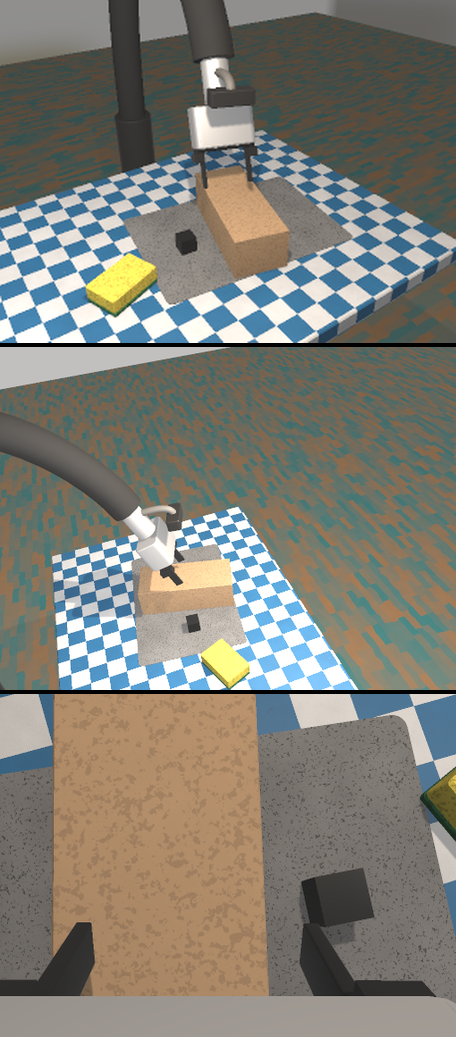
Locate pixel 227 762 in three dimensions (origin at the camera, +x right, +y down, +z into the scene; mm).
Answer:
(0, -42, 167)

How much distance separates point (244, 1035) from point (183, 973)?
0.10 meters

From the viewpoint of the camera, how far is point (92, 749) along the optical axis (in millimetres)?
163

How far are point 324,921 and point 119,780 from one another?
0.395 feet

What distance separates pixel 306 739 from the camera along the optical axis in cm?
24.5

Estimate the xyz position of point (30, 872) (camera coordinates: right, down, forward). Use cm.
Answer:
(-11.0, 0.4, 22.0)

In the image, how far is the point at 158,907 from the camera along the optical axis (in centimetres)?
15.7

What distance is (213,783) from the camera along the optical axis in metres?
0.17

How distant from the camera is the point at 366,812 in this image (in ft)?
0.80

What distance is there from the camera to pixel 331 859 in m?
0.24

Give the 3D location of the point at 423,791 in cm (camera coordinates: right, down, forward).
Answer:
(11.7, -4.4, 24.9)

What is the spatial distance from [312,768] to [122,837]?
0.13m

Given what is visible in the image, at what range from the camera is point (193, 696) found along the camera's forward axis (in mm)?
170

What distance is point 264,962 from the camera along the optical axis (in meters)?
0.16

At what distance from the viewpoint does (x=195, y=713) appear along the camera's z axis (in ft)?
0.55
